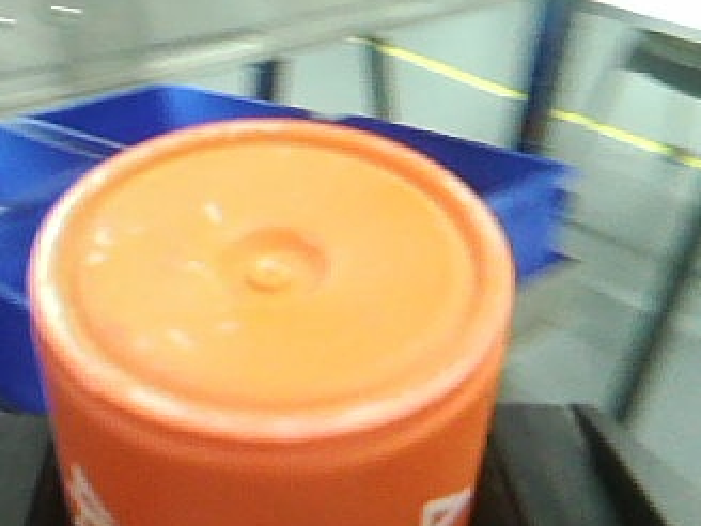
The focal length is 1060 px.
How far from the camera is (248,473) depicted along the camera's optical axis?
0.270 ft

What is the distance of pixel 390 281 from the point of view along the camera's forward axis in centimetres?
9.3

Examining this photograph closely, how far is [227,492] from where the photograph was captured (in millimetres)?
84

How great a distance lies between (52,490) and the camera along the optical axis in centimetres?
10.4

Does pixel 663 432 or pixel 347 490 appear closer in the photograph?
pixel 347 490

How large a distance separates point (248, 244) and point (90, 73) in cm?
80.5

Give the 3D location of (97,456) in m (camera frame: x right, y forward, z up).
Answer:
(-0.021, 0.088, -0.016)

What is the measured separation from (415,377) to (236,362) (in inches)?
0.56

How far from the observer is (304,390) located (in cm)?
8.3

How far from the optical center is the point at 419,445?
0.282ft

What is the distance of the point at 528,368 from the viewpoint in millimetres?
2165

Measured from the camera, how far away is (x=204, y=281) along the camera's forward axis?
91 millimetres

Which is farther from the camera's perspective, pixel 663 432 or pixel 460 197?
pixel 663 432

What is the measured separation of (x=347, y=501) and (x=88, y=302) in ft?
0.088

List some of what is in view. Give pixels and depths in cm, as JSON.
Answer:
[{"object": "orange capacitor", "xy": [276, 422], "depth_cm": 8.1}]

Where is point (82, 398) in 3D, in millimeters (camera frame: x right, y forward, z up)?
(-22, 85, -11)
